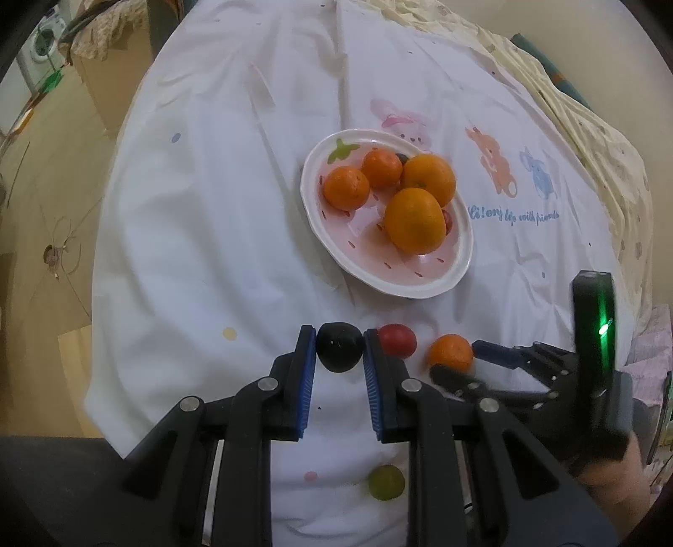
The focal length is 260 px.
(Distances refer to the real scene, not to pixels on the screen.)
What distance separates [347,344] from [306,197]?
5.55 inches

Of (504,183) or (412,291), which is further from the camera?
(504,183)

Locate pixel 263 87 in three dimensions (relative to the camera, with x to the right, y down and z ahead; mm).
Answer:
(-90, -219, 245)

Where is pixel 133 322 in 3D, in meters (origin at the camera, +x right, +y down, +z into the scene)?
(-0.150, 0.038, 0.143)

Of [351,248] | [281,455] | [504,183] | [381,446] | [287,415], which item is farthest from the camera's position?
[504,183]

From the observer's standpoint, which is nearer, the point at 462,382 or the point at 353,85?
the point at 462,382

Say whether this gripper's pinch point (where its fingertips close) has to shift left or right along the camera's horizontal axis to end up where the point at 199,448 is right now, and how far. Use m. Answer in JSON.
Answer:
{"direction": "left", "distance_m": 0.039}

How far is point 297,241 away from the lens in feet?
0.699

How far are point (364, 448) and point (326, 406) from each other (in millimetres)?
50

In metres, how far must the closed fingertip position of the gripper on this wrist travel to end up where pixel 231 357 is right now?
0.086

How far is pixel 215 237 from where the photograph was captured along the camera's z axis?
17.8cm

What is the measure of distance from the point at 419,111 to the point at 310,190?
25.0 centimetres

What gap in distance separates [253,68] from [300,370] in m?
0.356

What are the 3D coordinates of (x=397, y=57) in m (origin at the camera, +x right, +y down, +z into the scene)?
(0.115, -0.410, 0.366)

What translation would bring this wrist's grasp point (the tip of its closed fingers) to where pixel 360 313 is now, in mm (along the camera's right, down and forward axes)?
(20, 2, 90)

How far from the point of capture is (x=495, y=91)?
0.462 m

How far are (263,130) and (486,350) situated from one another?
30.9 cm

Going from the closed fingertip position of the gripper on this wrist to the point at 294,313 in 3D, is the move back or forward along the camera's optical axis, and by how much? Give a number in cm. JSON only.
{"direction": "forward", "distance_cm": 6.6}

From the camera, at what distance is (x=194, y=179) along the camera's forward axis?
0.176m

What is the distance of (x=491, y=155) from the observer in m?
0.352

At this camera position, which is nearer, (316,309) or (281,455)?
(281,455)

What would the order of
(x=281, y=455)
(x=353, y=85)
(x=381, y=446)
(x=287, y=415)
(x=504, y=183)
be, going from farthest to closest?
(x=504, y=183) → (x=353, y=85) → (x=381, y=446) → (x=281, y=455) → (x=287, y=415)

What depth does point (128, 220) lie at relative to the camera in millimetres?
158

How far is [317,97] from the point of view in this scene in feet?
0.890

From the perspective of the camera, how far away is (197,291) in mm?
167

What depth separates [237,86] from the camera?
0.234m

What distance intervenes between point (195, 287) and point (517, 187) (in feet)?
1.564
